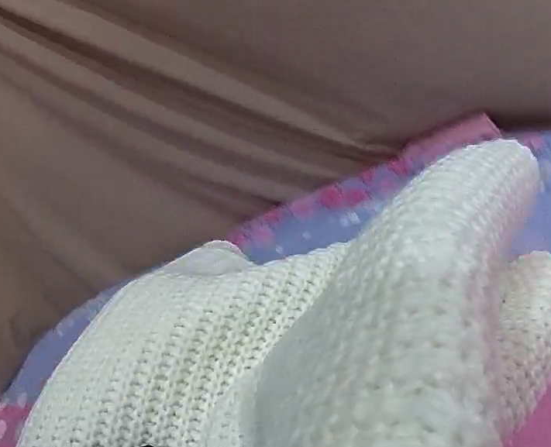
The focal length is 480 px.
**What's the z-distance of point <64, 232> from the camera? Reply in plain English.**
Roughly 803 millimeters from the viewpoint.

**What's the z-distance of point <15, 233> from the camera? Reply in plain English.**
Close to 809 millimeters.

**What's the depth of point <56, 342> in this frame? Reply in plain English.**
I'd say 761 millimeters.

**Point <39, 167> or point <104, 372>, farther from camera? Reply in plain English.**
Point <39, 167> is more distant.

